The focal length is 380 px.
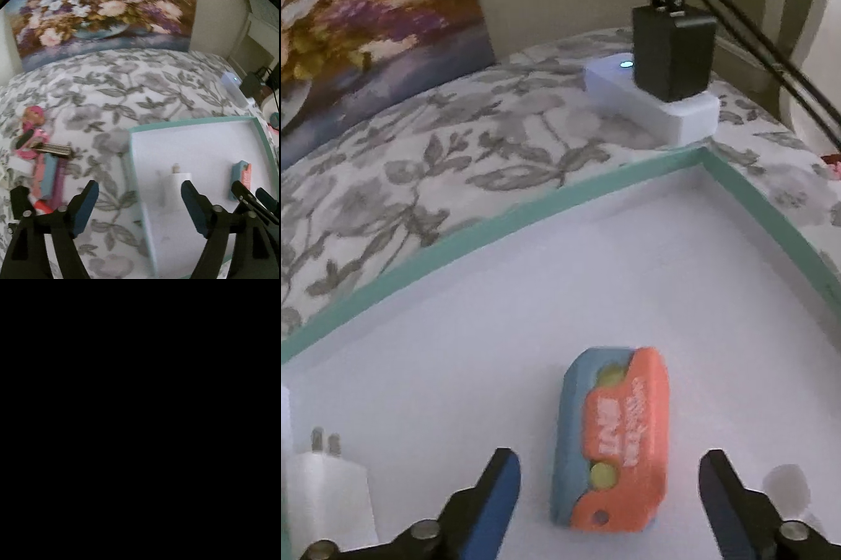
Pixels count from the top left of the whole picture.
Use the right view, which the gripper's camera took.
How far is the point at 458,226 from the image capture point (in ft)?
0.779

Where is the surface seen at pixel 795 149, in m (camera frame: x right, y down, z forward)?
(0.175, -0.112, 0.247)

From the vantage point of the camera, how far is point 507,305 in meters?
0.191

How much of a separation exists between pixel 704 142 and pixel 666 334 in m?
0.166

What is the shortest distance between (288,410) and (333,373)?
1.73 inches

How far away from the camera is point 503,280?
7.86 inches

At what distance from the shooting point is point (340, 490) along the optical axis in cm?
12.3

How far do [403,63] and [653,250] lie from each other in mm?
366

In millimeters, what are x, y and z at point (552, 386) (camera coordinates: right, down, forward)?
(-4, 47, 163)

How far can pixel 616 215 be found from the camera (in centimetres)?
21.2

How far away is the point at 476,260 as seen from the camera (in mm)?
202

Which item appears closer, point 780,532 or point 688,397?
point 780,532

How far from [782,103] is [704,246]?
0.646 feet

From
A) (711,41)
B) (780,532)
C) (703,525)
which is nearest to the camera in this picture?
(780,532)

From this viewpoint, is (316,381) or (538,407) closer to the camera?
(538,407)

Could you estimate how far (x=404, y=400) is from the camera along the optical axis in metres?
0.171

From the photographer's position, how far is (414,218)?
25.2cm
